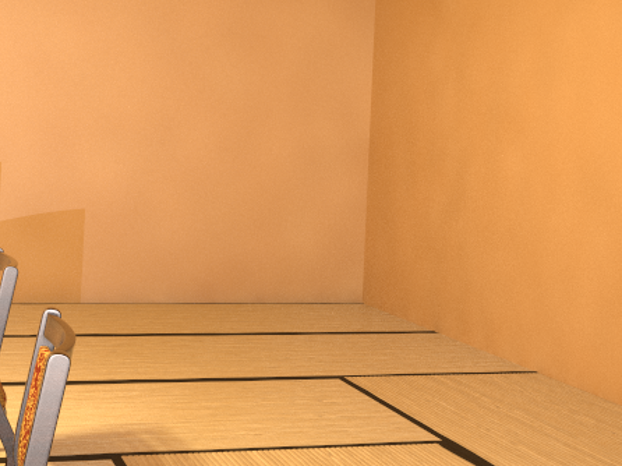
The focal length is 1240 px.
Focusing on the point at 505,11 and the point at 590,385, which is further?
the point at 505,11

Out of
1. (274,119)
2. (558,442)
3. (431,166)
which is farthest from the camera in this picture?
(274,119)

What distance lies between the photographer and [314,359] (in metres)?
4.89

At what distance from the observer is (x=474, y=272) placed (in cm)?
535

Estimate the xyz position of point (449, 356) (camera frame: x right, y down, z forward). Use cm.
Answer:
(57, 51, 510)

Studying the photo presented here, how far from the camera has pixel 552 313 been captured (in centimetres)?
471

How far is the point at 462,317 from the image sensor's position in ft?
17.9

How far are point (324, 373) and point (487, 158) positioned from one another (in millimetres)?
1270

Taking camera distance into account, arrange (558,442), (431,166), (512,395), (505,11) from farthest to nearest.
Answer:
(431,166) → (505,11) → (512,395) → (558,442)

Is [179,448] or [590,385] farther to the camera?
[590,385]

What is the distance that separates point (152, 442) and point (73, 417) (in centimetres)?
37

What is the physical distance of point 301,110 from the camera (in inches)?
254

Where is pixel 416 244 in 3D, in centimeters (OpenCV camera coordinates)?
(51, 6, 597)

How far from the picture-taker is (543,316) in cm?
478

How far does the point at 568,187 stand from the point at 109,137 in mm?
2524

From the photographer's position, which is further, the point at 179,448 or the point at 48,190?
the point at 48,190

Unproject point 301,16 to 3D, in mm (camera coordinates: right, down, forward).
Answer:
(-47, -1131, 6417)

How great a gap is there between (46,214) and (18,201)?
15cm

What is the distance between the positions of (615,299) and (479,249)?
1087 millimetres

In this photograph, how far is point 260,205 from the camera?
21.1ft

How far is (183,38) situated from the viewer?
623 centimetres

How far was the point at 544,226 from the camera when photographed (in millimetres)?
4775

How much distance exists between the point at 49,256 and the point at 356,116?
5.76 feet
